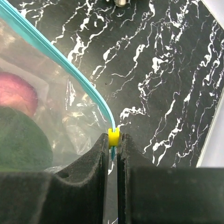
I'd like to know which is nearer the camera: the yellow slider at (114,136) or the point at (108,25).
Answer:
The yellow slider at (114,136).
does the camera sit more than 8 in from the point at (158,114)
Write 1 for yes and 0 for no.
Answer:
1
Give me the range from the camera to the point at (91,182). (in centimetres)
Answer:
About 6.3 cm.
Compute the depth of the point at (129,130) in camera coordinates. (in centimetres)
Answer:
About 42.0 cm.
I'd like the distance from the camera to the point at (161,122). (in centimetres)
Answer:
About 46.1 cm.
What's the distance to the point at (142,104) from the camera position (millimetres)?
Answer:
About 442 mm.
